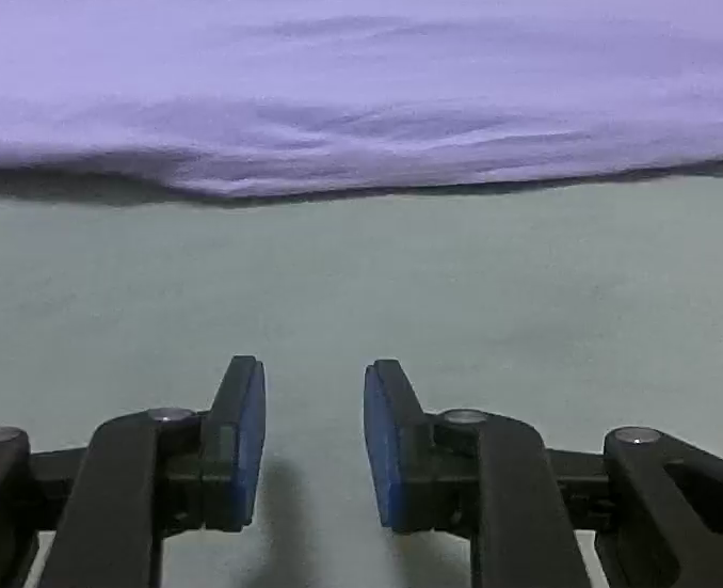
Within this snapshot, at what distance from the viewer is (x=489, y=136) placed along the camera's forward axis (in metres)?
0.25

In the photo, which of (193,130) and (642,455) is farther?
(193,130)

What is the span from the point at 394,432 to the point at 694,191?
7.03 inches

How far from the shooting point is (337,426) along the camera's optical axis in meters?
0.20

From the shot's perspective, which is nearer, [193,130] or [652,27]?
[193,130]

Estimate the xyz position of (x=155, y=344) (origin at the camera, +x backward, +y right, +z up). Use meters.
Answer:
(-0.208, -0.055, -0.014)

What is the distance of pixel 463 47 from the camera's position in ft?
0.91

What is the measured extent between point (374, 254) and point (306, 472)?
0.07m

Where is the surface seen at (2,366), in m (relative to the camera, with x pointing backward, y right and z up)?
(-0.201, -0.097, -0.022)

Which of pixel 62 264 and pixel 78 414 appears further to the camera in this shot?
pixel 62 264

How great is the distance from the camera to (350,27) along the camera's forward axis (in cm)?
28.4

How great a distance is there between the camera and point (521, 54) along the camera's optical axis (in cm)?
27.6

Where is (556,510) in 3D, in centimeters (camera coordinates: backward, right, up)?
(-7.8, 2.0, -2.2)

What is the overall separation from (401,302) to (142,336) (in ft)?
0.23

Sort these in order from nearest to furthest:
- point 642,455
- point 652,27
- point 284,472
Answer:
point 642,455
point 284,472
point 652,27

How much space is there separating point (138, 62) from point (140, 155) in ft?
0.17

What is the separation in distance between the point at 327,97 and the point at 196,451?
0.18m

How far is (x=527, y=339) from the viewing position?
0.21 meters

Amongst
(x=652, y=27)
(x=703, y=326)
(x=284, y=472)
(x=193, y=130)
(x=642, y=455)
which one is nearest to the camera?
(x=642, y=455)

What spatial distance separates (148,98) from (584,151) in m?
0.15

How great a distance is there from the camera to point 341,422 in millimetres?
197

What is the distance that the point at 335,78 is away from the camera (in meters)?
0.27

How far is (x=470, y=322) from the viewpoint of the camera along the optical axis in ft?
0.70
